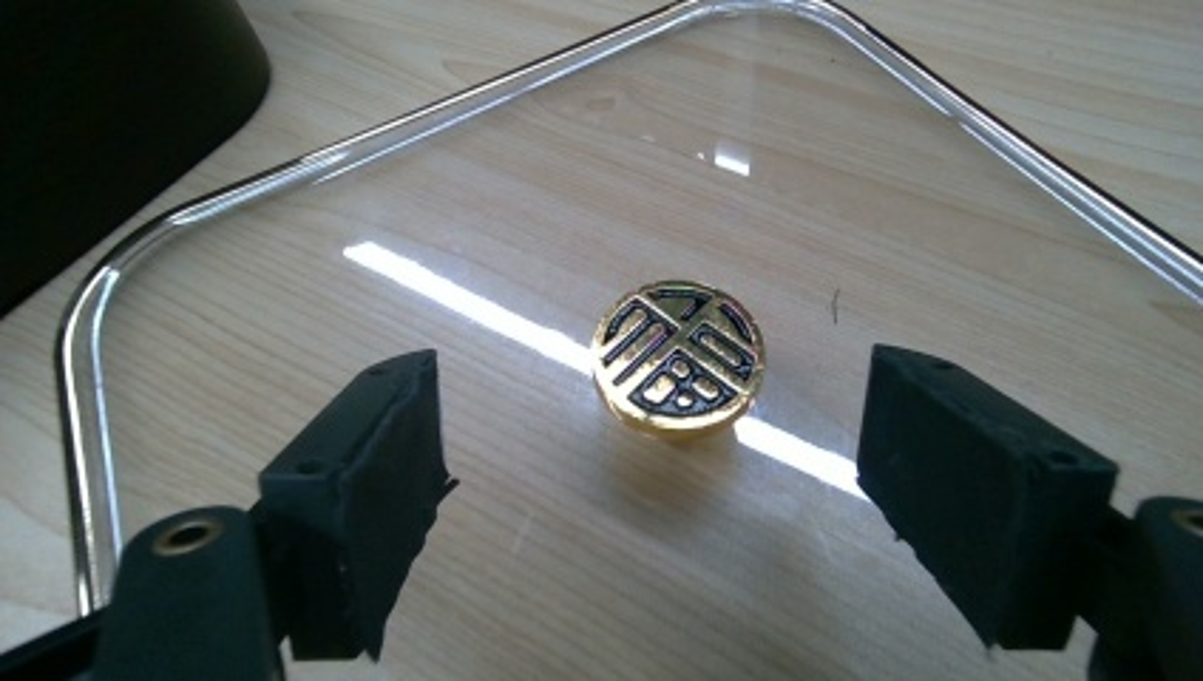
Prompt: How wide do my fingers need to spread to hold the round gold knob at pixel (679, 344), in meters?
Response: 0.03

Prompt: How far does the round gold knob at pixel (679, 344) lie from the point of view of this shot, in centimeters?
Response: 12

